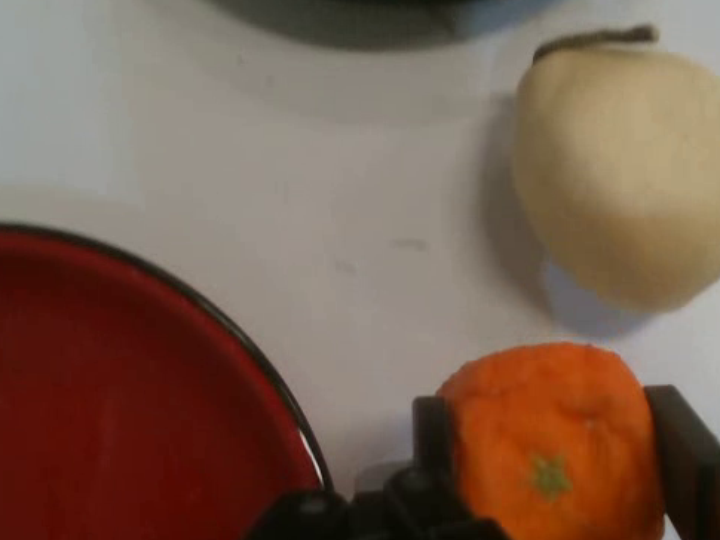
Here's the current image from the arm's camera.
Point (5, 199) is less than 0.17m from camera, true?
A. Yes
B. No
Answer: B
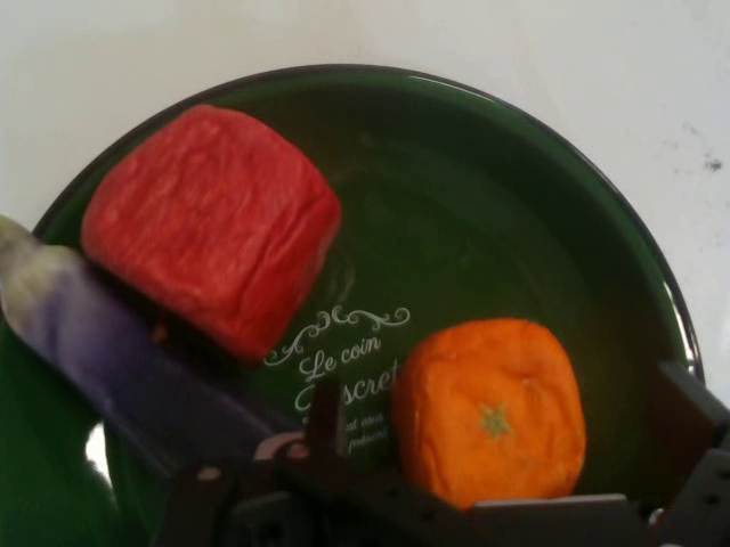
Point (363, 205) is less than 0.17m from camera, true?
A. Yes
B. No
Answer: B
